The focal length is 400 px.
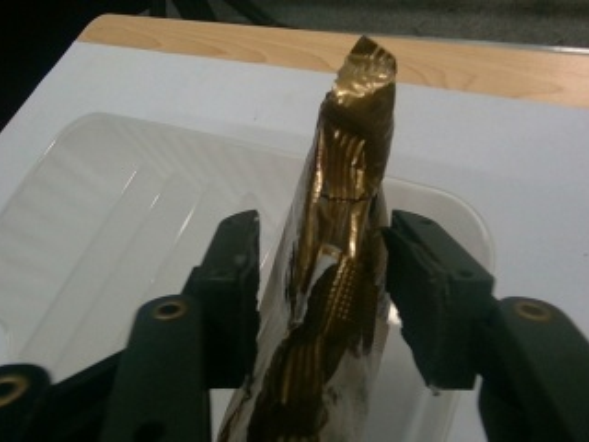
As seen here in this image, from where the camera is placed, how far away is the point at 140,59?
0.404 meters

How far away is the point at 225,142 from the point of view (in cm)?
18.8

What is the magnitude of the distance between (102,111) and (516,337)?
16.25 inches

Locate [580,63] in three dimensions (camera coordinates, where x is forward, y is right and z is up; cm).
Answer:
(27.0, 19.3, 10.6)

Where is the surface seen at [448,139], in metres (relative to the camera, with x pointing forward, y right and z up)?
(0.255, 0.098, 0.052)

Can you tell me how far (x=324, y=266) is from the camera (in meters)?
0.078

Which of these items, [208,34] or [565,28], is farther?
[565,28]

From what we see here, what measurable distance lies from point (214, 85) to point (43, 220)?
185mm

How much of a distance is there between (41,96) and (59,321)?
32.7 cm

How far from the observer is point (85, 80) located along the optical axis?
0.417 m

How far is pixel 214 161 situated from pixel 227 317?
14.3 cm

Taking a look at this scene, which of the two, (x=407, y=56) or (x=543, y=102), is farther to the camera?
(x=407, y=56)

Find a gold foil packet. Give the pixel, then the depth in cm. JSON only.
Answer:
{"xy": [343, 240], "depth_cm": 7.9}

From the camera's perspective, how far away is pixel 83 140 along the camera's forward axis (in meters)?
0.238

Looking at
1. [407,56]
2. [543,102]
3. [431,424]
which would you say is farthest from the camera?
[407,56]

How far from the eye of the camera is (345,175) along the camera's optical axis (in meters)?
0.081

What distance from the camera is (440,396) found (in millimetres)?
195

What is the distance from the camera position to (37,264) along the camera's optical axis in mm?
232
